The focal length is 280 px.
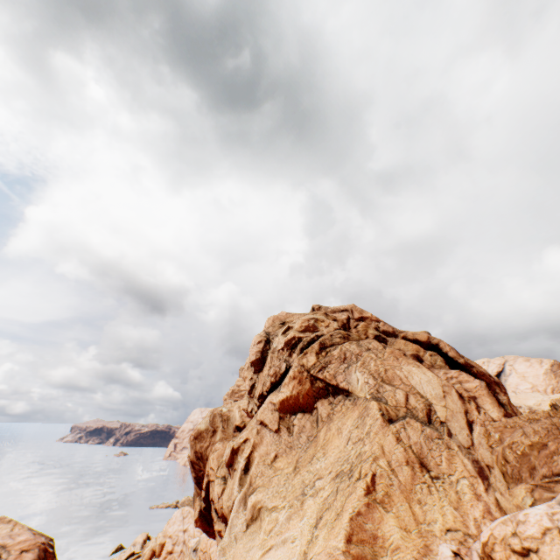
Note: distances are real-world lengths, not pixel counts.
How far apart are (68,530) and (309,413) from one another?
78.1m

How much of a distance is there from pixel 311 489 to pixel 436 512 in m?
7.32

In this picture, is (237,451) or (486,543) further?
(237,451)

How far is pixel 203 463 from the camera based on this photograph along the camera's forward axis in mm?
37188

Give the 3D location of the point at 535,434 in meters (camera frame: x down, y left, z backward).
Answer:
(10.56, -17.50, -19.14)

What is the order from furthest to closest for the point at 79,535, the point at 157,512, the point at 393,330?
the point at 157,512, the point at 79,535, the point at 393,330

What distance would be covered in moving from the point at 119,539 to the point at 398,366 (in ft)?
244

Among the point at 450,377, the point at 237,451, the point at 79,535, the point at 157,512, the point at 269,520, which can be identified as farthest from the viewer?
the point at 157,512

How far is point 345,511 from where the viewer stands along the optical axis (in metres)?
15.9

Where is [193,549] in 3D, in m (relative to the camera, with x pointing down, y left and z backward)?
(35.95, 11.51, -37.41)

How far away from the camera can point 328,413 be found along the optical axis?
23359 mm

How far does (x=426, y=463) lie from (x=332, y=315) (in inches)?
729

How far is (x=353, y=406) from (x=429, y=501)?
7.55 meters

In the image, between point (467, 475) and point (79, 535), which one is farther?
point (79, 535)

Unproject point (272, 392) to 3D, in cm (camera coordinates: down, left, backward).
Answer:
(1072, 71, -2670)

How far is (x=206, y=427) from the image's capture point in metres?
38.7

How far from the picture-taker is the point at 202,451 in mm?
37625

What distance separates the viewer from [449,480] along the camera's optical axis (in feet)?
58.5

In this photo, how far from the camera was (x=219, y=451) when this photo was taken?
2691 cm

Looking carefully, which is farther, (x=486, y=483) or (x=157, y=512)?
(x=157, y=512)

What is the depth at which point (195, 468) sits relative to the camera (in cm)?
3834

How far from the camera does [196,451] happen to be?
38.2 metres

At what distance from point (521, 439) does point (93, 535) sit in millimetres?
84496
